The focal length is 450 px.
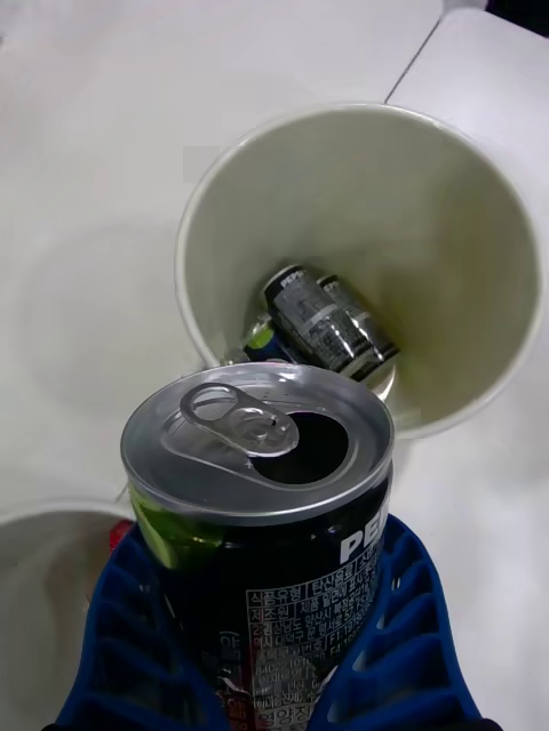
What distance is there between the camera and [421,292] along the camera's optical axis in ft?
1.24

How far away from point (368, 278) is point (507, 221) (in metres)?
0.17

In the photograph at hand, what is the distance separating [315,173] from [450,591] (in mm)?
386

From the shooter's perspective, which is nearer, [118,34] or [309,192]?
[309,192]

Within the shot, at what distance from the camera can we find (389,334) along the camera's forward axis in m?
0.45

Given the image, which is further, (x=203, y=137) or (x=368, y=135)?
(x=203, y=137)

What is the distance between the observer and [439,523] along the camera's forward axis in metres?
0.43

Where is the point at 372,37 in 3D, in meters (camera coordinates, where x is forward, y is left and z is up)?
(0.569, -0.127, 0.424)

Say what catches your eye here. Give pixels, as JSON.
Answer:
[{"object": "can", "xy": [263, 504]}]

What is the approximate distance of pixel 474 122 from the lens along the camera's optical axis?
21.04 inches

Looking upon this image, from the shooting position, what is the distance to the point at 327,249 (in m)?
0.40

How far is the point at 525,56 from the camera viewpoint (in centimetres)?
55.7

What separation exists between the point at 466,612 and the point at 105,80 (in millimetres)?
715

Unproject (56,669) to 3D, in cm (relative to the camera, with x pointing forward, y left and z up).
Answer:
(34.4, 16.7, -23.4)

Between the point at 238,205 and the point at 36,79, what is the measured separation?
0.45 metres

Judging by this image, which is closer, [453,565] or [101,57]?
[453,565]

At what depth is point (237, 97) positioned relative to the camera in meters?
0.55

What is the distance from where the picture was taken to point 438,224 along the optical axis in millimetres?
320
